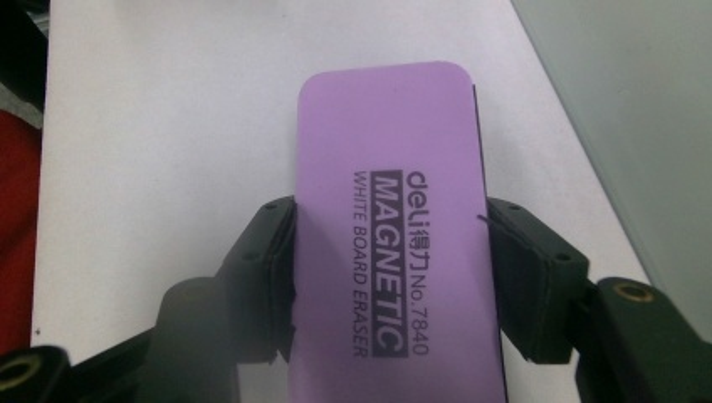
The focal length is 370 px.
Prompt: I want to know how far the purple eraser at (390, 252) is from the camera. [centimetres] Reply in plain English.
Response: 8.0 centimeters or so.

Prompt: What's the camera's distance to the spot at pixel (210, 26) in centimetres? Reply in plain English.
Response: It's 16.1 centimeters away.

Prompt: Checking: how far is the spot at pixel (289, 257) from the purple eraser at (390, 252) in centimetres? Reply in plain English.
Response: They're about 2.2 centimeters apart.

